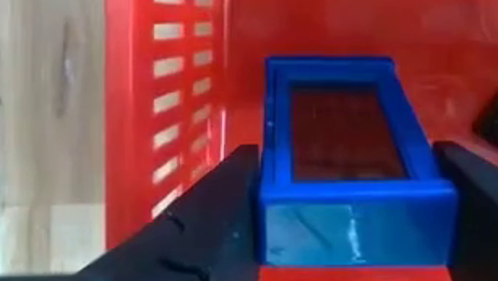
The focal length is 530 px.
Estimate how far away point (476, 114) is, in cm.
14.9
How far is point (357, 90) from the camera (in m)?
0.133
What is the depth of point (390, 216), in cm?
8.6
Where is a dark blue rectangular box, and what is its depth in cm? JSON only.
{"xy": [349, 158], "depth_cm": 10.0}
